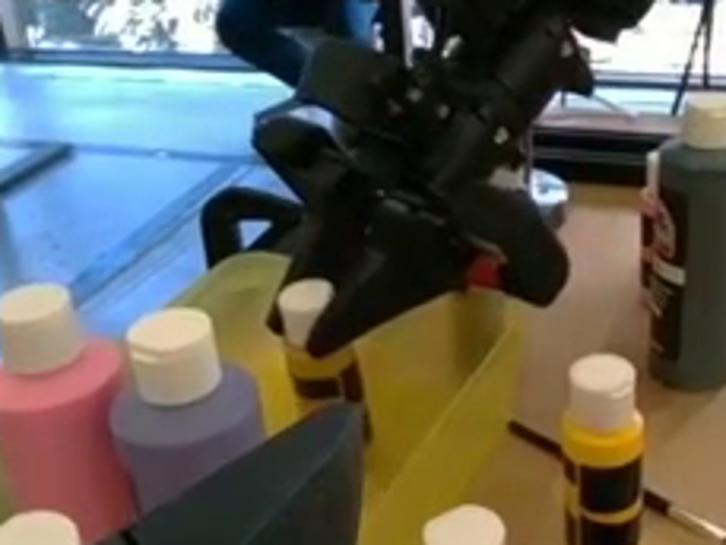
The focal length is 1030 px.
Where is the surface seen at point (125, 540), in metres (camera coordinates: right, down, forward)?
(-0.017, 0.019, 0.077)

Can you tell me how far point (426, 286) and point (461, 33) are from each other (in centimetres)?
12.2

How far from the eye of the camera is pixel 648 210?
1.933 ft

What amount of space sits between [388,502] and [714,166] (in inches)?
9.31

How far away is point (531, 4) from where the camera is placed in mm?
496

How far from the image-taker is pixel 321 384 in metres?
0.50

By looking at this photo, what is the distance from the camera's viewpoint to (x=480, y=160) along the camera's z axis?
0.48 metres

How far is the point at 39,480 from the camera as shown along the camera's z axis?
1.236 ft

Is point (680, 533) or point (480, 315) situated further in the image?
point (480, 315)

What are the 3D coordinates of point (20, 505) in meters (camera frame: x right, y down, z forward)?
(-0.123, 0.085, 0.392)

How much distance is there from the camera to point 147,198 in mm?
3042

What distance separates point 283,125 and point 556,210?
0.29 m

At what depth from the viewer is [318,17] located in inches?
103.43

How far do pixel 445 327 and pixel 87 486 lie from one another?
0.794ft

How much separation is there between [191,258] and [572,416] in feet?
7.63

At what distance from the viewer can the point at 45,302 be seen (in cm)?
37.1

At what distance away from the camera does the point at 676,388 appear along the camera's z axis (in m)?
0.56

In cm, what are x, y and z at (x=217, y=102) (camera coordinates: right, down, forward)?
(-49.6, -59.7, 370.5)

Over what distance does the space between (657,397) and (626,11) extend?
0.693 feet
